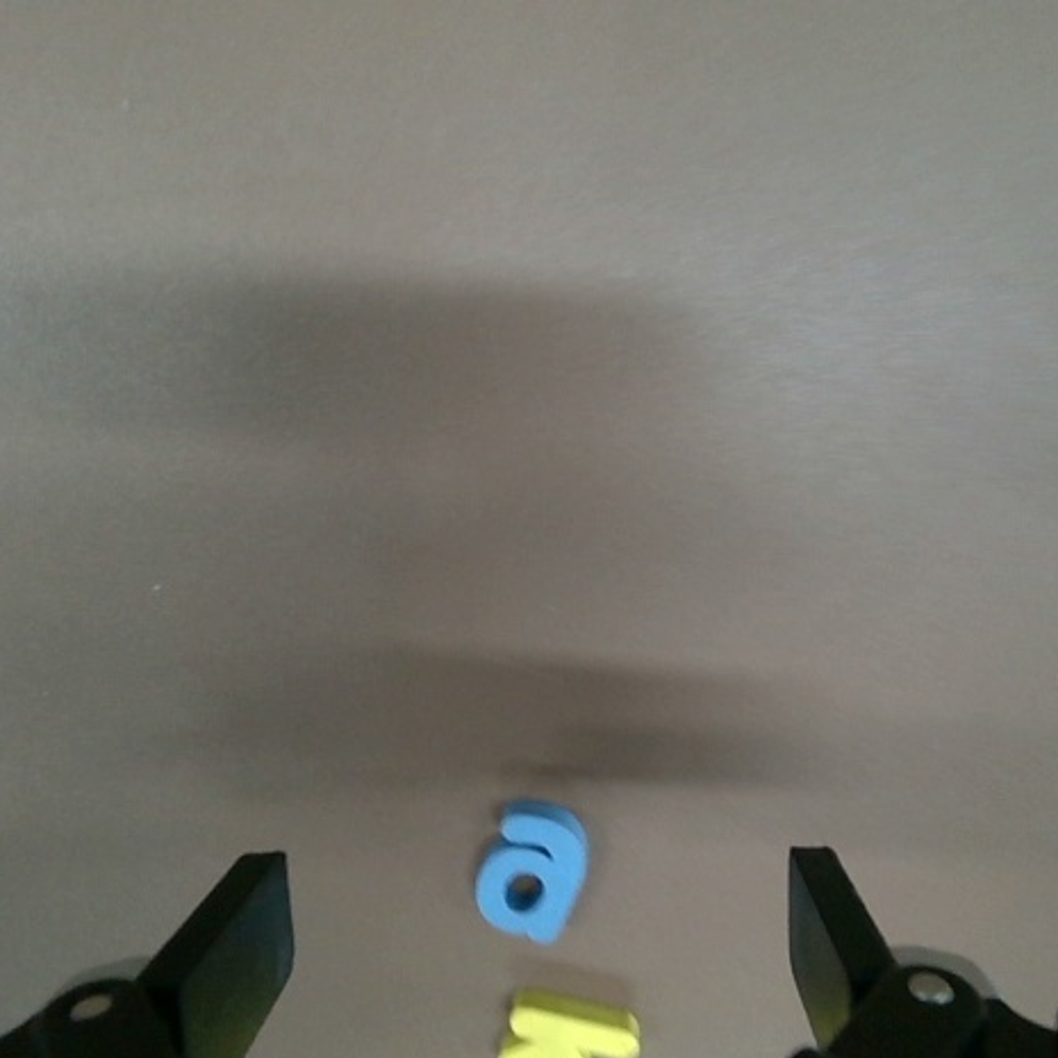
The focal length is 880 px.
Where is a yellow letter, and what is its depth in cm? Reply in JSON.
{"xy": [572, 1038], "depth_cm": 22.3}
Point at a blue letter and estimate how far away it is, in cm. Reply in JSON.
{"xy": [531, 868], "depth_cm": 21.3}
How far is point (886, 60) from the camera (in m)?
0.176
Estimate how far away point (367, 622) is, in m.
0.206
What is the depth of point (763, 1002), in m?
0.228
